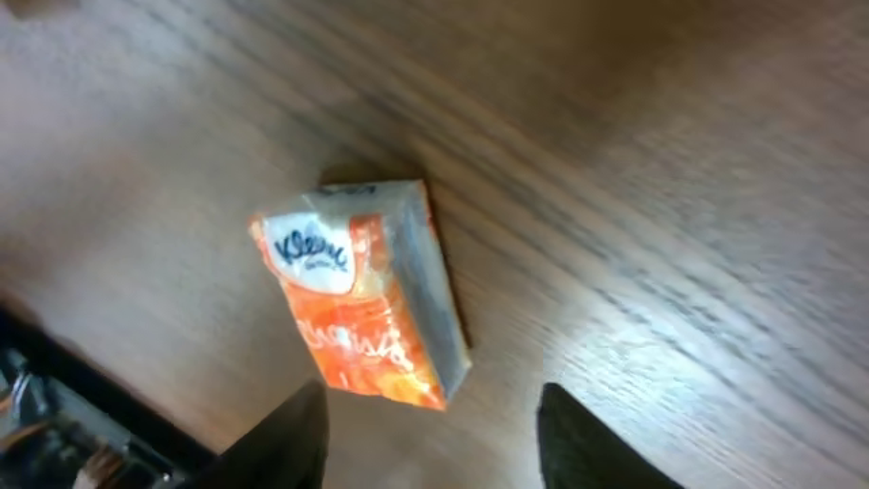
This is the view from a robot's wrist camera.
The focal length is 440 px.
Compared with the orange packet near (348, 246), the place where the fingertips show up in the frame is lower.
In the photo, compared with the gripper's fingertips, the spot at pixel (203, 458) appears lower.
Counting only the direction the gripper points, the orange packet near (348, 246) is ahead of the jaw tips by 3 cm.
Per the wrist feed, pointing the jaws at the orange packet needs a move up.
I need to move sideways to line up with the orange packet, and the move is 2 cm left.
